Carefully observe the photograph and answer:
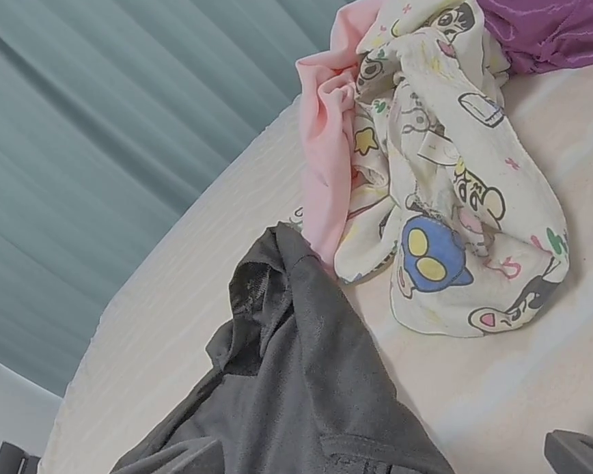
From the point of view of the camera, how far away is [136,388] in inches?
19.46

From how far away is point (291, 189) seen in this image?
0.501 meters

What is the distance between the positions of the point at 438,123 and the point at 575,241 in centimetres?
9.2

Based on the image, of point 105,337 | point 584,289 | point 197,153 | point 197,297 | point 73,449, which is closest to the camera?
point 584,289

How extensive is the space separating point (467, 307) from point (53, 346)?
8.249ft

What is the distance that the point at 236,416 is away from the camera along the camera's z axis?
253mm

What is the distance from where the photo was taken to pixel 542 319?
0.128 m

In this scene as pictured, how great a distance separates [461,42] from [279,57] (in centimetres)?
132.7

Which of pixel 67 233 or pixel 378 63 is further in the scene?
pixel 67 233

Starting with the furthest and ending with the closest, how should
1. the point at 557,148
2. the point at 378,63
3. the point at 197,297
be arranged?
the point at 197,297 → the point at 378,63 → the point at 557,148

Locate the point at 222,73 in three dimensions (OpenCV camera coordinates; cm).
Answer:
(-31.3, -65.1, 138.3)

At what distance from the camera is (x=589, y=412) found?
0.090 meters

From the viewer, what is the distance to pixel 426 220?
163 mm

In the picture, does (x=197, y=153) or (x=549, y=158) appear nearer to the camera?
(x=549, y=158)

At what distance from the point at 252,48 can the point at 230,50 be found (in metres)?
0.086

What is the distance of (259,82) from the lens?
4.633 ft

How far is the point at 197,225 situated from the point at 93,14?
107.7 cm

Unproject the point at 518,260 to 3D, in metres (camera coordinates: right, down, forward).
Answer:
(0.107, 0.010, 0.150)

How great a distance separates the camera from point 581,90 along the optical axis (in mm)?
196

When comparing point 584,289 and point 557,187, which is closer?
point 584,289

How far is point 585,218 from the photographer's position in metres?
0.140

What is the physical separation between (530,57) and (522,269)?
21.3 centimetres

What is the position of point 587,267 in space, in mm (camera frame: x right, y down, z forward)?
(129, 12, 125)
